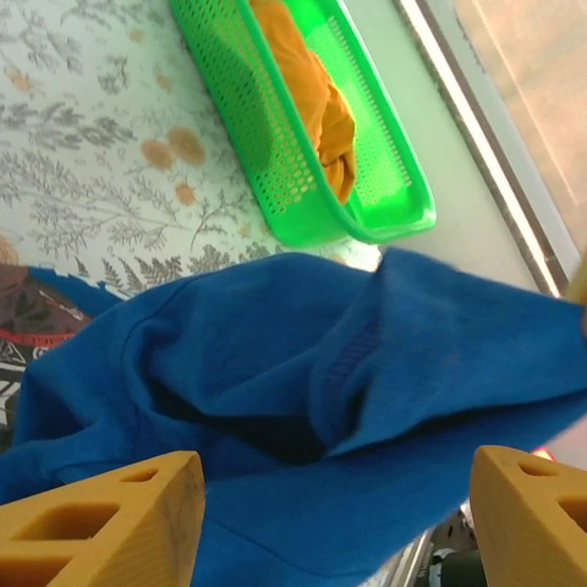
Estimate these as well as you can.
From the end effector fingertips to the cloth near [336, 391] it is thirty-three millimetres.
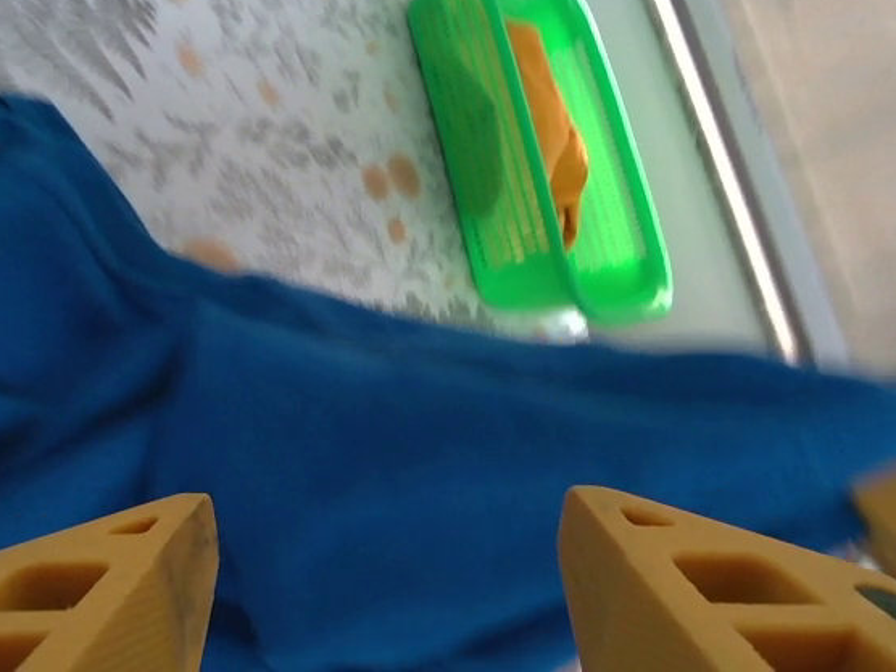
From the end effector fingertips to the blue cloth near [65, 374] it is one hundred seventy-one millimetres.
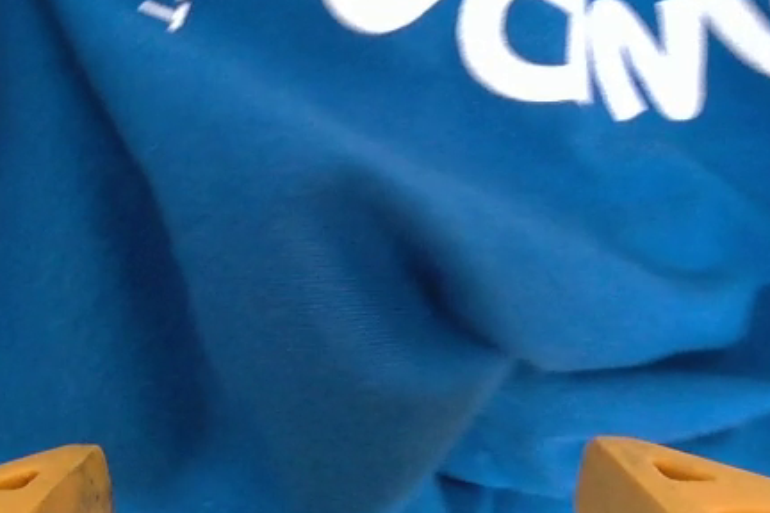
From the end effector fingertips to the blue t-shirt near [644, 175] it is eighty-one millimetres.
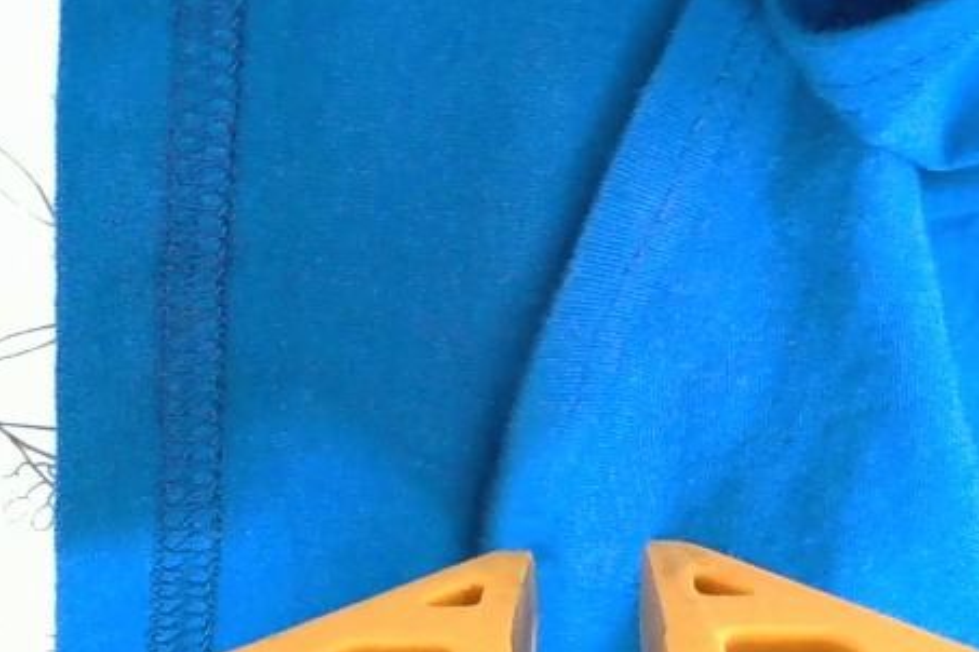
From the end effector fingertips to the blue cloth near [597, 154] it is fifty-three millimetres.
